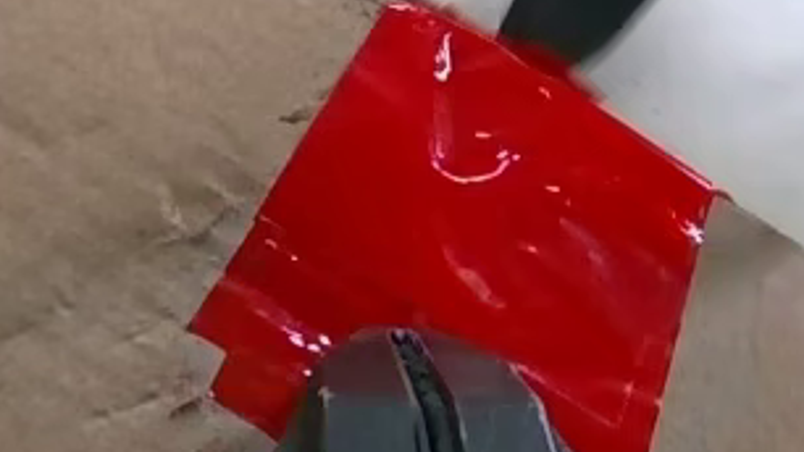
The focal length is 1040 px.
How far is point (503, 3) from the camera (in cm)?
19.9
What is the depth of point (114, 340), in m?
0.10
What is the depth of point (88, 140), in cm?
10.8
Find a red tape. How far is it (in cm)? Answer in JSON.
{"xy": [461, 195], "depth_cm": 11.9}
